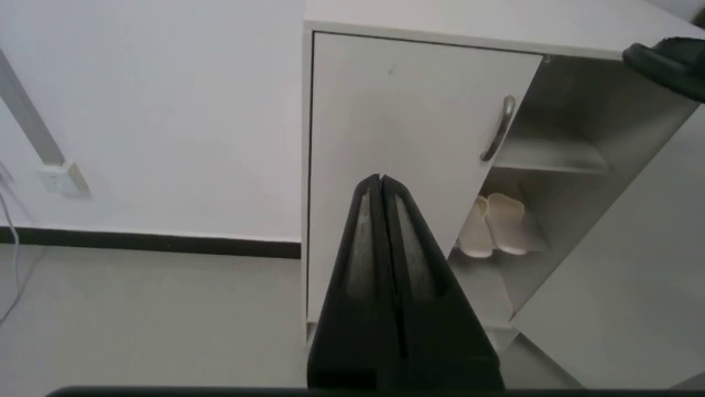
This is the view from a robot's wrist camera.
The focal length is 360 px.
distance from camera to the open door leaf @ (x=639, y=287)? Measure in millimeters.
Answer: 551 mm
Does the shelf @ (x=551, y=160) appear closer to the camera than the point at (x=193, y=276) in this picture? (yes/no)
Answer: yes
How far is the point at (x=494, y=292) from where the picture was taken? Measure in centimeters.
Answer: 84.7 cm
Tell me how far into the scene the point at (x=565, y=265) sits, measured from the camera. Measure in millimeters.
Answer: 626 mm
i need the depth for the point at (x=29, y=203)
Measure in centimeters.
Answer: 86.0 cm
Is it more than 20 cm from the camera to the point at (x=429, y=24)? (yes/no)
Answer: yes
